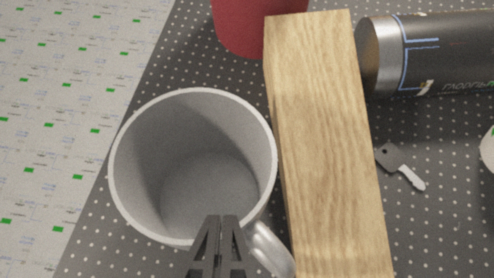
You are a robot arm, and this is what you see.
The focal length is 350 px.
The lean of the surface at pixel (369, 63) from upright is 0°.
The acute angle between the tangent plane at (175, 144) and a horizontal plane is 84°.
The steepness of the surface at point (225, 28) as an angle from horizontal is 88°.
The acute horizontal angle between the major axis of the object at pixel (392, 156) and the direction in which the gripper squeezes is 51°.
